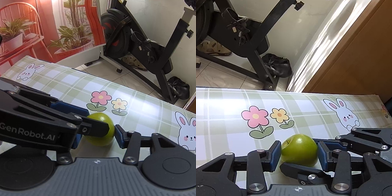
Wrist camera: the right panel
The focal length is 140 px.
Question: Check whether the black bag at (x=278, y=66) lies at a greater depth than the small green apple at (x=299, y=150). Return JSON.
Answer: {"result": true}

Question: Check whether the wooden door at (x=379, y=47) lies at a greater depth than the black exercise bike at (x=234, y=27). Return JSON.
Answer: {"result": false}

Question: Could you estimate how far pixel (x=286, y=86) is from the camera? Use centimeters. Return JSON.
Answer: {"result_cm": 102.0}

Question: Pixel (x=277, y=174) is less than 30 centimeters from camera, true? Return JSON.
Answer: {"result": true}

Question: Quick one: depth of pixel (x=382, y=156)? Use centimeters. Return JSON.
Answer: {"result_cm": 11.3}

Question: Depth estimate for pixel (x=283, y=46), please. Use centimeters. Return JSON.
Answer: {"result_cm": 106.5}

